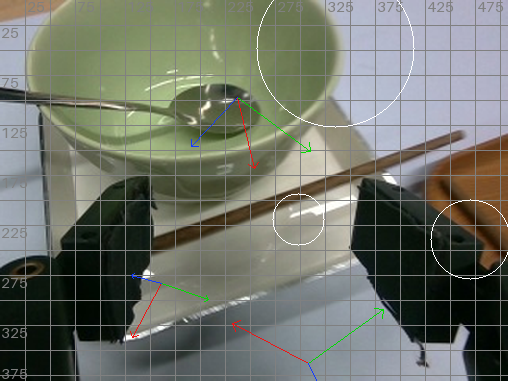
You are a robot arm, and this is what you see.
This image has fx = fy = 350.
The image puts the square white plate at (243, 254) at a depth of 155 millimetres.
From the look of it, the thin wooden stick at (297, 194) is 172 millimetres from the camera.
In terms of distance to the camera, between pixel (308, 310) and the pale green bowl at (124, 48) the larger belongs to the pale green bowl at (124, 48).
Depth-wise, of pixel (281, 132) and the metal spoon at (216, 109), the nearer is pixel (281, 132).
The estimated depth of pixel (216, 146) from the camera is 177 millimetres.
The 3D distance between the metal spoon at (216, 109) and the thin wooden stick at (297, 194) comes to 61 millimetres.
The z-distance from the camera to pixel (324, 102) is 117 millimetres.
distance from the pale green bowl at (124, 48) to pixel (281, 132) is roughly 110 millimetres
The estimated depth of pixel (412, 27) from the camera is 257 millimetres.
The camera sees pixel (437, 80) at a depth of 227 millimetres.
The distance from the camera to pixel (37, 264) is 63 millimetres.
